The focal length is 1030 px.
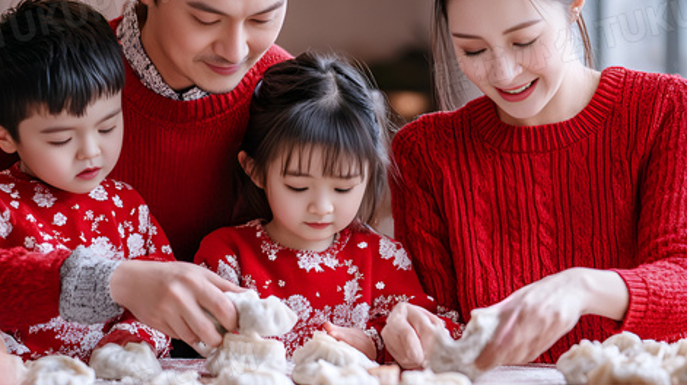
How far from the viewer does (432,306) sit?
1.48m

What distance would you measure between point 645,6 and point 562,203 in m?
2.01

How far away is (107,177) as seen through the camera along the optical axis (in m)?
1.51

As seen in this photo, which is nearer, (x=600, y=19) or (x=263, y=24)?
(x=263, y=24)

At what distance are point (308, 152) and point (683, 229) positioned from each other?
51 centimetres

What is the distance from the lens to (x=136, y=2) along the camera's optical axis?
1586mm

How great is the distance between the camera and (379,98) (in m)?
1.59

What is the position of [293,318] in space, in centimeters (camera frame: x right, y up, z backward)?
(-5, -14, -115)

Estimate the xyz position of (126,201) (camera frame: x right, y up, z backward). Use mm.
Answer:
(-313, -14, -1480)

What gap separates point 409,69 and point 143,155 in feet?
10.7

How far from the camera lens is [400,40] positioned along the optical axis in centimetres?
487

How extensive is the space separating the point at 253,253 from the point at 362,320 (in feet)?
0.60

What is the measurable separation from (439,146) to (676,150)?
34 cm

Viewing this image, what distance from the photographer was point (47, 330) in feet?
4.48

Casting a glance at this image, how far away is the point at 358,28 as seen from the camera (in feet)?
16.0

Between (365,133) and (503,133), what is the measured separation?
0.21 meters

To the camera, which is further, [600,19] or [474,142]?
[600,19]

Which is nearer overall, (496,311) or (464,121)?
(496,311)

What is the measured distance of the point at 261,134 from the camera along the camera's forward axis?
1.48 meters

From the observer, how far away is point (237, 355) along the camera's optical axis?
1149mm

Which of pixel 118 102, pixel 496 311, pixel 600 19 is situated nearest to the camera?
pixel 496 311

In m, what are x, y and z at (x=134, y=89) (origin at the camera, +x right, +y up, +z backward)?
(-0.31, 0.15, -1.51)

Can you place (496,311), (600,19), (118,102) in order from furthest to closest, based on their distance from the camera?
(600,19)
(118,102)
(496,311)
